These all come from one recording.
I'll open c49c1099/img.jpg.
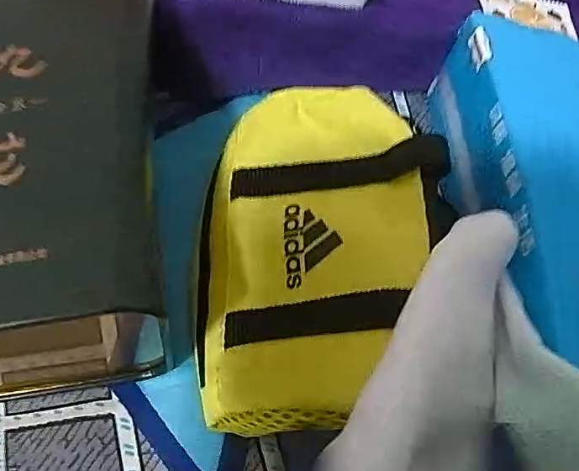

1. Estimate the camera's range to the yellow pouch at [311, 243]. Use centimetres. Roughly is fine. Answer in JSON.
{"answer_cm": 15}
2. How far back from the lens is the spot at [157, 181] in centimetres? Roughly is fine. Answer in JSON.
{"answer_cm": 18}
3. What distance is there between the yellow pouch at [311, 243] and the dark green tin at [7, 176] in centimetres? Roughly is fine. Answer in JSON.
{"answer_cm": 8}
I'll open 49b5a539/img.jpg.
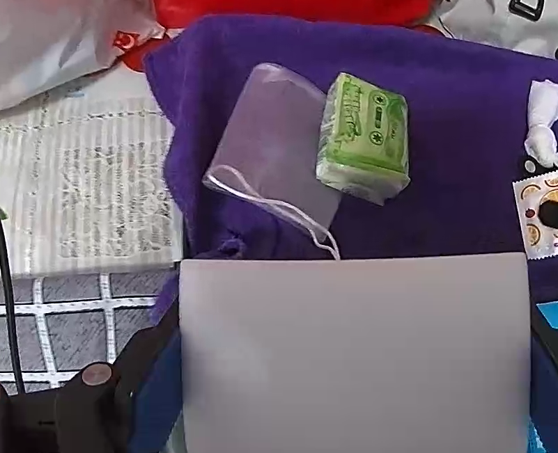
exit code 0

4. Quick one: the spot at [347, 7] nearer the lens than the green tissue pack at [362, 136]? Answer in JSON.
{"answer": false}
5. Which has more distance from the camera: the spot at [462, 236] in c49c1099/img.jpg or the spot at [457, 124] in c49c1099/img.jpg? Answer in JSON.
{"answer": "spot at [457, 124] in c49c1099/img.jpg"}
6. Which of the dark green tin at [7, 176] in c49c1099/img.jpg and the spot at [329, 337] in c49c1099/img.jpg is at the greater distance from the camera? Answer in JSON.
{"answer": "spot at [329, 337] in c49c1099/img.jpg"}
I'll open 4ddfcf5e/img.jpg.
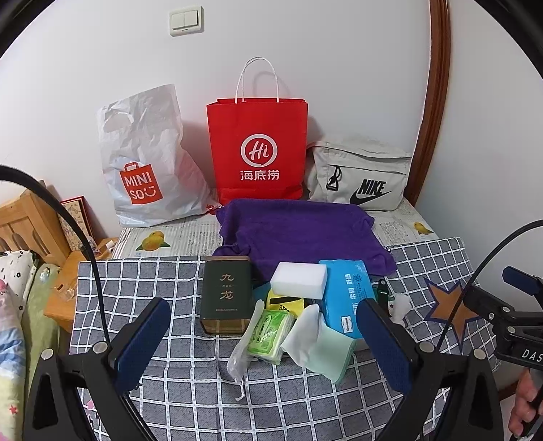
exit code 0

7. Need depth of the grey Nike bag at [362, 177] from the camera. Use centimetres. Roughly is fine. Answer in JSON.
{"answer_cm": 55}
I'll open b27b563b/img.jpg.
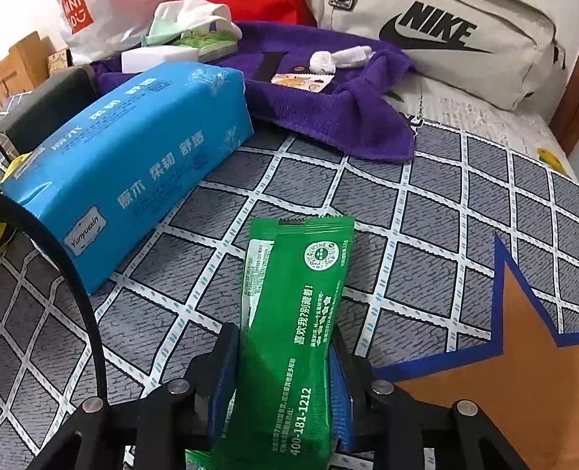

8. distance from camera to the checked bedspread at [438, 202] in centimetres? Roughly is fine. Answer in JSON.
{"answer_cm": 16}
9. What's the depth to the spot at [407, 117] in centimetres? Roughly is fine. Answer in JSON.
{"answer_cm": 21}
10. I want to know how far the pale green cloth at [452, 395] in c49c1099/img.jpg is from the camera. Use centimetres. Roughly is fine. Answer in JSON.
{"answer_cm": 11}
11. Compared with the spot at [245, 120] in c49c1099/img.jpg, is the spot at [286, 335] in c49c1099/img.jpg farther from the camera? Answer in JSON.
{"answer": false}
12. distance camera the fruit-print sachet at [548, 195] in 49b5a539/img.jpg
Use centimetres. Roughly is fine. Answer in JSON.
{"answer_cm": 28}
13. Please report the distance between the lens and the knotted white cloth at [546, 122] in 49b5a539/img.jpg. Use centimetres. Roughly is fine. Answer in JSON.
{"answer_cm": 30}
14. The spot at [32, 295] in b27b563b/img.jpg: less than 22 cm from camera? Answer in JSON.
{"answer": true}
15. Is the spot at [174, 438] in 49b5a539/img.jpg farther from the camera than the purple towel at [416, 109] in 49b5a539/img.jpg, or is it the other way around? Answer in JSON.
{"answer": "purple towel at [416, 109] in 49b5a539/img.jpg"}
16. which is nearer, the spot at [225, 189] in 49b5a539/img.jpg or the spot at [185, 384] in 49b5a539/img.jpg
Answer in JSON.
{"answer": "spot at [185, 384] in 49b5a539/img.jpg"}
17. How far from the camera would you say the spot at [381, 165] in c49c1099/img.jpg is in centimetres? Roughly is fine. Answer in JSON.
{"answer_cm": 15}
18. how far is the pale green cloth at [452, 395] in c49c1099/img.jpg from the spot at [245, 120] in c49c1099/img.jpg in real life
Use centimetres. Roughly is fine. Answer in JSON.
{"answer_cm": 11}
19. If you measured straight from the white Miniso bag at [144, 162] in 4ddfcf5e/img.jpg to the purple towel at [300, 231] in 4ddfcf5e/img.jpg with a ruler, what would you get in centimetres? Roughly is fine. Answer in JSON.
{"answer_cm": 38}
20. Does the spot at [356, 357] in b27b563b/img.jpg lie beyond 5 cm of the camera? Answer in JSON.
{"answer": true}
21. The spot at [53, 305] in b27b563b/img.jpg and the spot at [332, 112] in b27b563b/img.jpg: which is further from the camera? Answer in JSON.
{"answer": "spot at [332, 112] in b27b563b/img.jpg"}
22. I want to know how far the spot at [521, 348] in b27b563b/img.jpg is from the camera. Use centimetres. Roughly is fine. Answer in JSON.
{"answer_cm": 11}
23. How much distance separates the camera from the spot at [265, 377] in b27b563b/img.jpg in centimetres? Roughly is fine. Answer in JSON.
{"answer_cm": 10}
